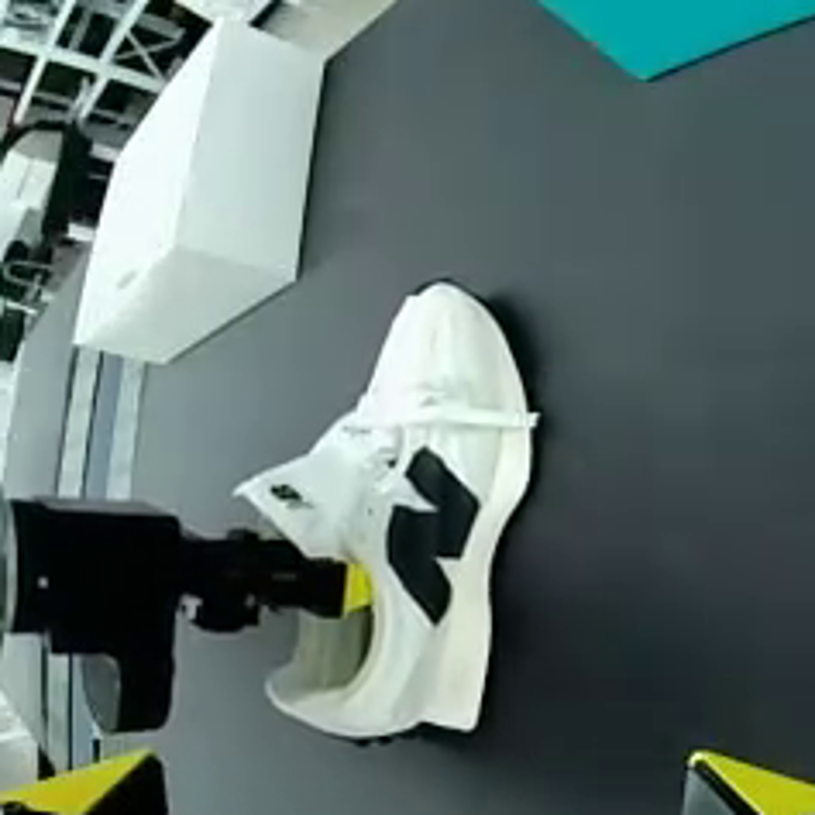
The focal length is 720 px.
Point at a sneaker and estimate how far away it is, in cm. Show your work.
Position in the image: (414, 483)
Edge pixels: (331, 730), (426, 286)
Span in pixels = sqrt((426 - 331)**2 + (730 - 286)**2) = 454 px
Physical span ~ 27.9 cm
Depth = focal length * physical span / span in pixels = 720 * 27.9 / 454 = 44.2 cm
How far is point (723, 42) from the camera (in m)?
0.339
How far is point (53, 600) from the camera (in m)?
0.281
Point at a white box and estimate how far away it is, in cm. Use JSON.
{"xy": [197, 238], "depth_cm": 62.2}
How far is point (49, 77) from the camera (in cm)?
368.9
